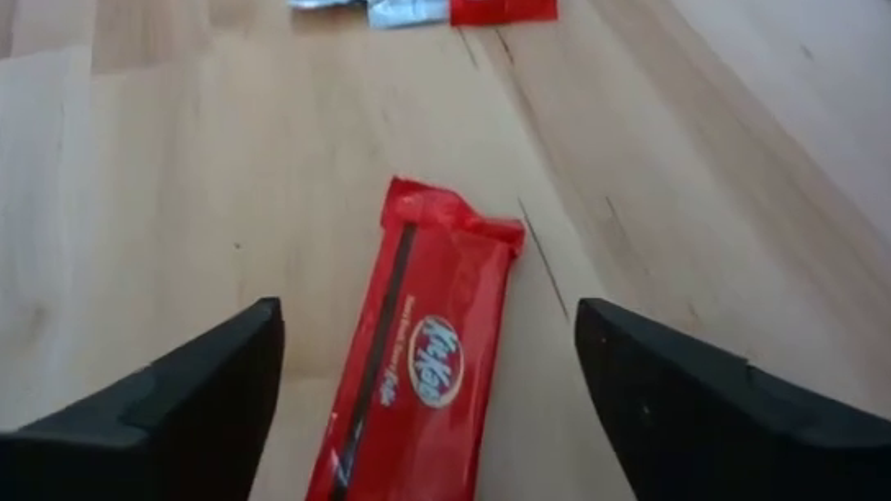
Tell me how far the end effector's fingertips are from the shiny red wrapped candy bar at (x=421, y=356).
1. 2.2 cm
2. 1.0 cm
2. 1.0 cm
